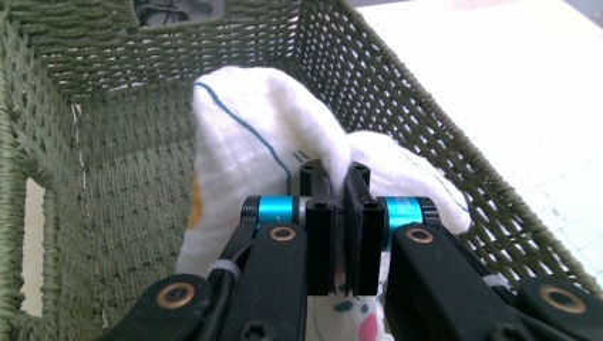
* **depth of point (285, 257):** 0.06 m
* **point (158, 66) depth estimate:** 0.32 m
* **d(point (158, 66), point (131, 132)):** 0.08 m
